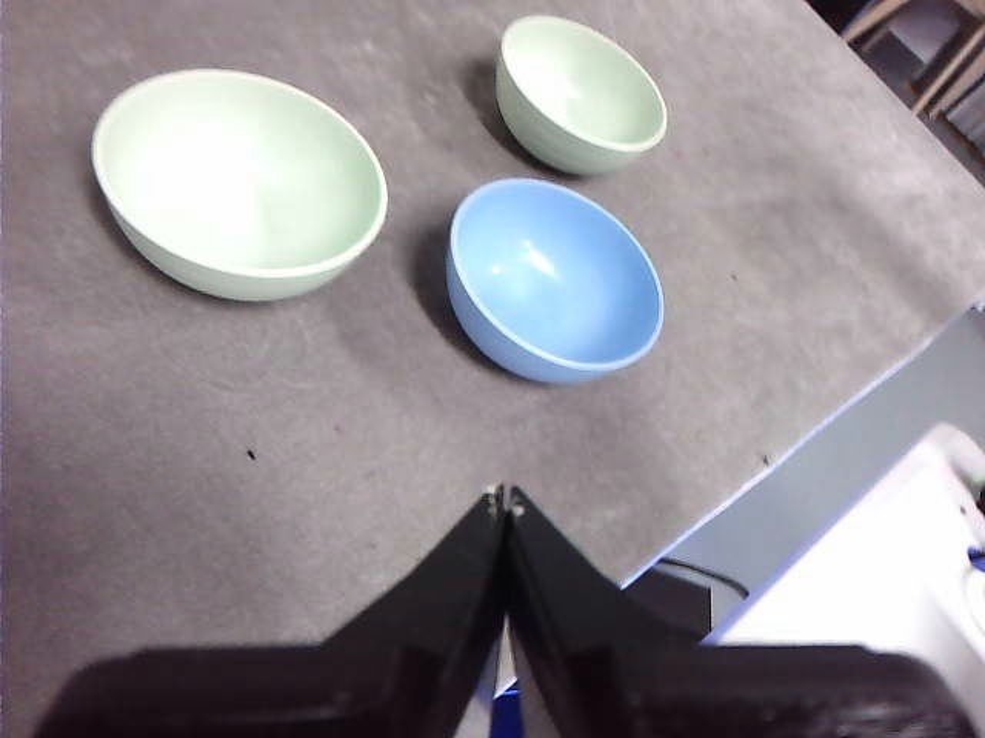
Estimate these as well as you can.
Prompt: How far in front of the end effector tip, along its axis, is the blue bowl at pixel x=556, y=292? (in millimetres) Return JSON.
Response: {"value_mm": 332}

Prompt: The blue bowl at pixel x=556, y=292 — left of the gripper or not? Return JSON.
Response: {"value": false}

